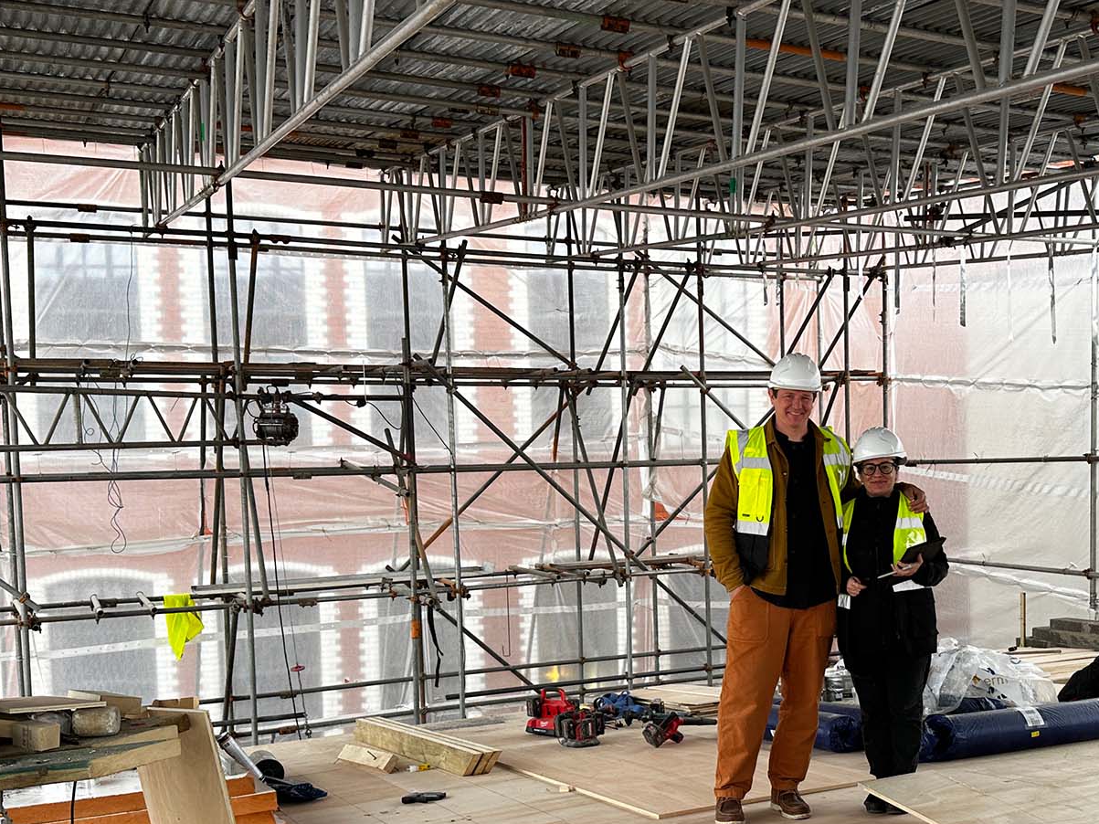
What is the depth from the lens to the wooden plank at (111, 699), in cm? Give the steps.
Edges: (67, 692), (143, 701)
Physical size across the line of sight: about 26.2 cm
Size in pixels = sqrt((143 - 67)^2 + (701 - 692)^2) = 77 px
Focal length: about 1360 px
Depth = focal length * physical size / size in pixels = 1360 * 26.2 / 77 = 462.8 cm
